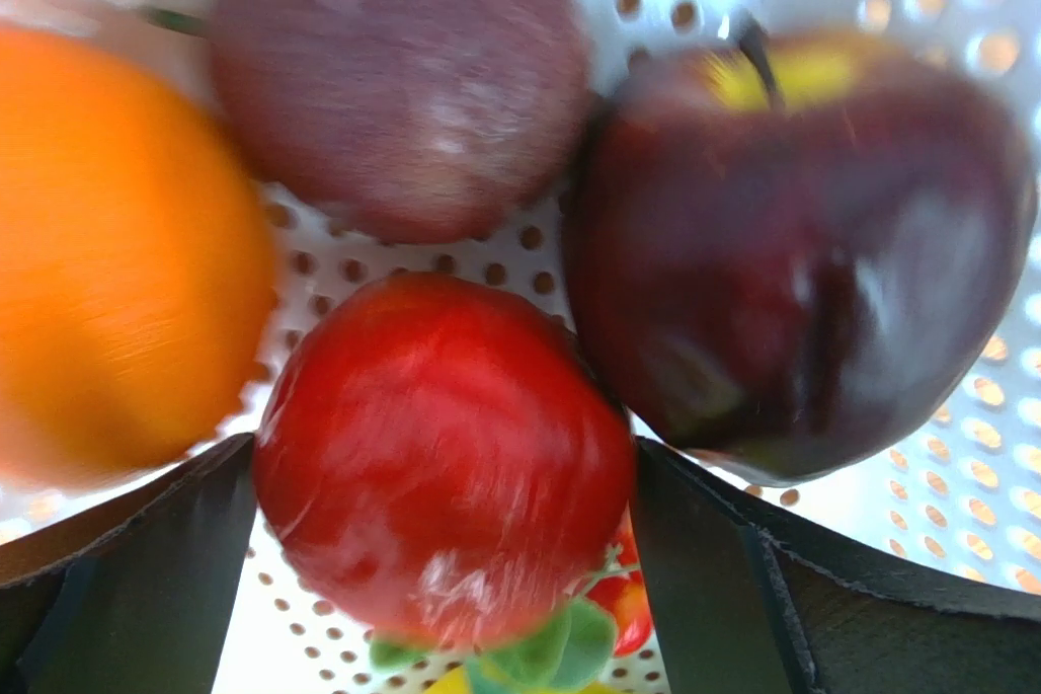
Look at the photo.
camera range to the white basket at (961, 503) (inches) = 5.9
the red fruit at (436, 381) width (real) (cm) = 7.2
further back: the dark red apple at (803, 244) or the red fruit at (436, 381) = red fruit
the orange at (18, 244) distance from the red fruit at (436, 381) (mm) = 66
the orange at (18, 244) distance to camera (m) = 0.094
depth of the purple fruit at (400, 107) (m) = 0.094
